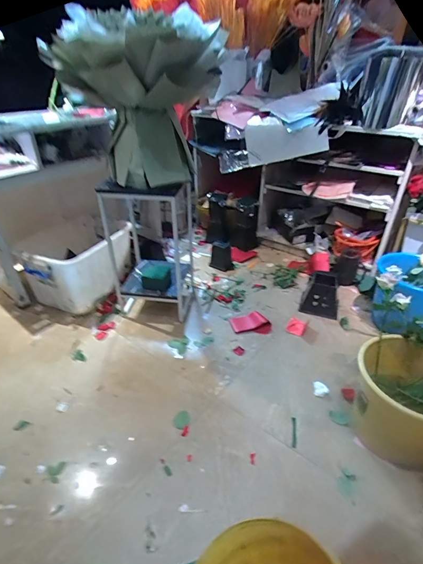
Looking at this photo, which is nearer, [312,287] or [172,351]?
[172,351]

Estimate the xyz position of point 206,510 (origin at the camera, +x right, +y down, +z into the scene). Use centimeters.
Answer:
(-1.5, 62.1, 86.7)

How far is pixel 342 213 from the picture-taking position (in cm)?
216.5

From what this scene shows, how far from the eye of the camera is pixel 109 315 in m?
1.59

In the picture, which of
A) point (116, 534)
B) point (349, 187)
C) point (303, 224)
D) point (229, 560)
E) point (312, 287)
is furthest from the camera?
point (303, 224)

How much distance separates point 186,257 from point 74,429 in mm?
1249

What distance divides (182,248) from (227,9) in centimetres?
163.6

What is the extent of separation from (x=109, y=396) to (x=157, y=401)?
0.19 metres

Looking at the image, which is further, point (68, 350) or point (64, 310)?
point (64, 310)

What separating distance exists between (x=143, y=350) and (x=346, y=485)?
34.23 inches

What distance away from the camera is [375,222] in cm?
208.1

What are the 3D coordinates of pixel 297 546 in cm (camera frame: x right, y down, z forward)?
(15.5, 48.2, 58.2)

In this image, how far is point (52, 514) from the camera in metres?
0.86

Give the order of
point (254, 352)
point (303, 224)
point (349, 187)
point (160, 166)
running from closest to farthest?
1. point (160, 166)
2. point (254, 352)
3. point (349, 187)
4. point (303, 224)

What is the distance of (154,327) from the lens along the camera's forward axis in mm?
1496

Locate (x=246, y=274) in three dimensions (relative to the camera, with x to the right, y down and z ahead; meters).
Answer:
(0.208, -0.045, 1.953)

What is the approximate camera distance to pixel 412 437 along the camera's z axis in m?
1.00

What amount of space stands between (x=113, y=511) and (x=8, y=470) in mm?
362

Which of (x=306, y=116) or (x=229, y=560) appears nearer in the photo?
(x=229, y=560)

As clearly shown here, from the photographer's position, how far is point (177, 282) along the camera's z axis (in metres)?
1.51

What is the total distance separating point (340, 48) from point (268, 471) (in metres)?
2.68

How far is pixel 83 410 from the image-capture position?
114.3 centimetres

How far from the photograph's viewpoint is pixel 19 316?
5.379ft
